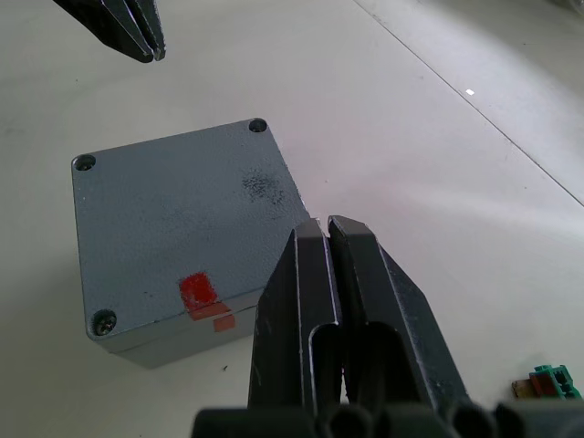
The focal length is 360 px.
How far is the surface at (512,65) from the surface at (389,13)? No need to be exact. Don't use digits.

eleven centimetres

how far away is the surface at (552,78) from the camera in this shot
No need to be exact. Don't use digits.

twenty-seven centimetres

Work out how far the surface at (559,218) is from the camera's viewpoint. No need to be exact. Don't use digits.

twenty centimetres

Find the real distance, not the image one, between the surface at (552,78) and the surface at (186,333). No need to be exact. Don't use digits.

thirty-one centimetres

